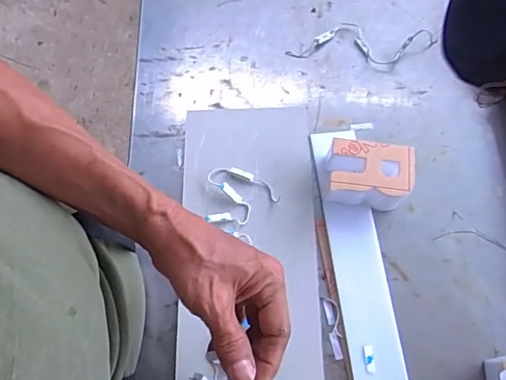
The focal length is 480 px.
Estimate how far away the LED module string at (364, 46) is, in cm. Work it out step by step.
Opposite edges: (285, 53), (436, 40)
Physical size ≈ 18.2 cm
Size in pixels = √((436 − 285)² + (53 − 40)²) = 152 px
Depth = focal length × physical size / size in pixels = 480 × 18.2 / 152 = 57.5 cm
